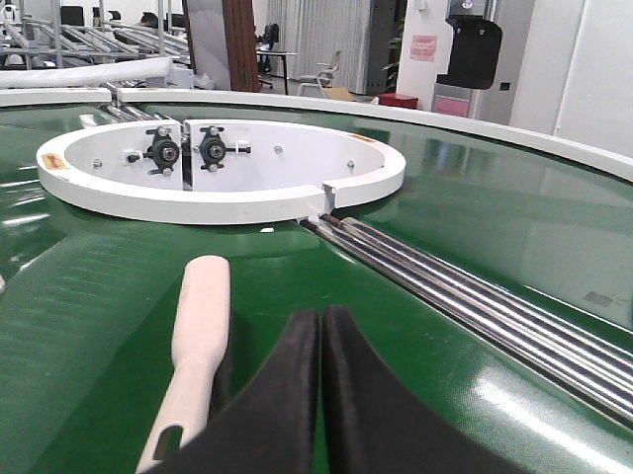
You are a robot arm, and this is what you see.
greater camera distance (the surface at (402,412), the surface at (563,171))	the surface at (563,171)
straight-line distance the surface at (488,294) to the surface at (563,171)	728 mm
camera range to the surface at (214,356)	307 mm
which farther the surface at (542,413) or the surface at (488,294)	the surface at (488,294)
the surface at (325,352) depth value	102 mm
the surface at (53,350) range from camera	393 mm
distance the surface at (53,350) to the surface at (325,352)	367 mm
